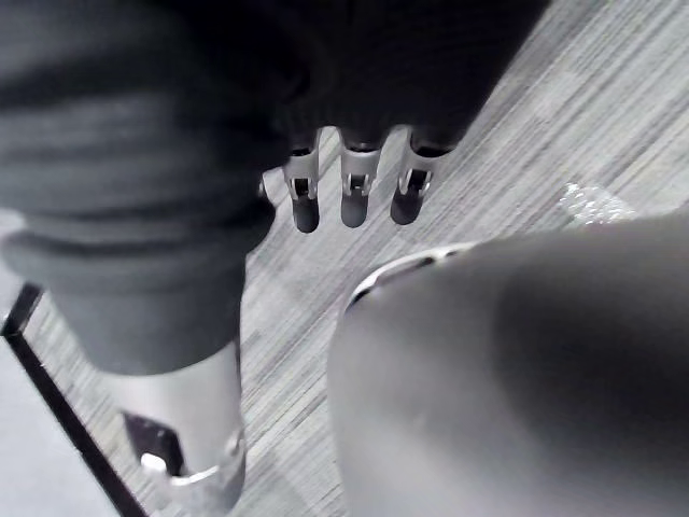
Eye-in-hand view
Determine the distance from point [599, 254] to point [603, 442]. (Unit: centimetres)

6.0 cm

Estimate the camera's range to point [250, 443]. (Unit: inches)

26.3 in

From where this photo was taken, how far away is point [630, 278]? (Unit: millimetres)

94 mm

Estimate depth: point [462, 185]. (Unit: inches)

20.7 in

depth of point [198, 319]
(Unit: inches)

2.4 in

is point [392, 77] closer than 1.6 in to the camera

nope

